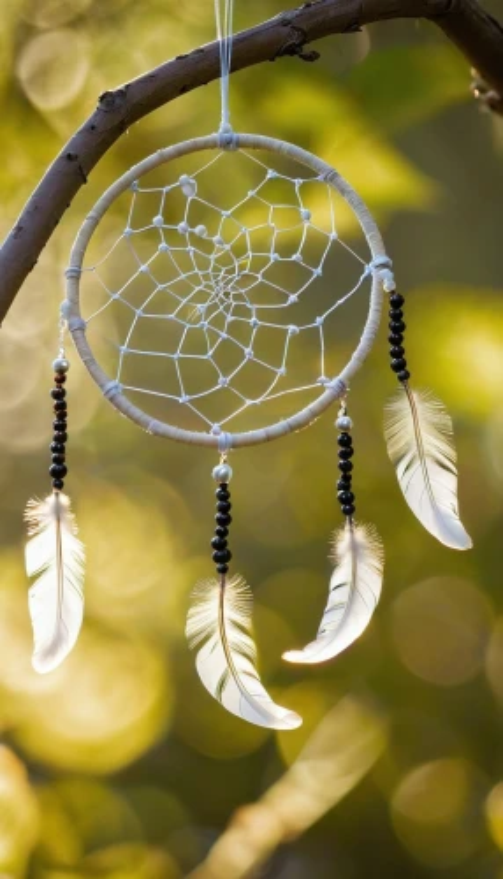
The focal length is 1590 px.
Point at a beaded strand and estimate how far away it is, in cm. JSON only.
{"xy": [58, 424], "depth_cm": 64.3}
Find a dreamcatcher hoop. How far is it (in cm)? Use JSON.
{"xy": [331, 385], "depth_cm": 63.9}
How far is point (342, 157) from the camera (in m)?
0.892
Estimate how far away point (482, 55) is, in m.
0.705
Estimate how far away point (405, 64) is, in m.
0.875
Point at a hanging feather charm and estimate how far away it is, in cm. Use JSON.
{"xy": [53, 554], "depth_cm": 66.3}
